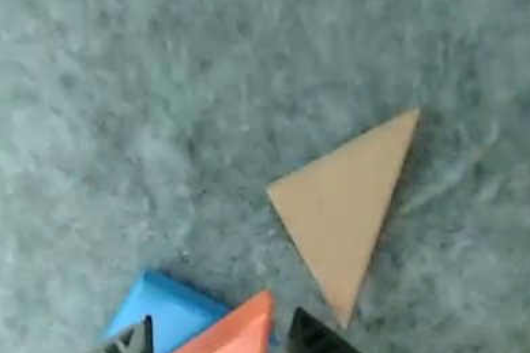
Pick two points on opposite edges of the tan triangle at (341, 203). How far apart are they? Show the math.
Real span ≈ 2.4 cm
Edge pixels: (276, 181), (386, 219)
Span in the image = √((386 − 276)² + (219 − 181)²) = 116 px
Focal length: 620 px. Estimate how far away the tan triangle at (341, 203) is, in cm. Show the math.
Distance from the camera = focal length × real span ÷ span in the image = 620 × 2.4 ÷ 116 = 12.8 cm
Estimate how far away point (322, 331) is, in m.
0.116
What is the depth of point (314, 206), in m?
0.126
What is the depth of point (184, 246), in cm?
13.4
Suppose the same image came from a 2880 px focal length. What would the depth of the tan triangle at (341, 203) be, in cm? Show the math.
Distance from the camera = focal length × real span ÷ span in the image = 2880 × 2.4 ÷ 116 = 59.6 cm
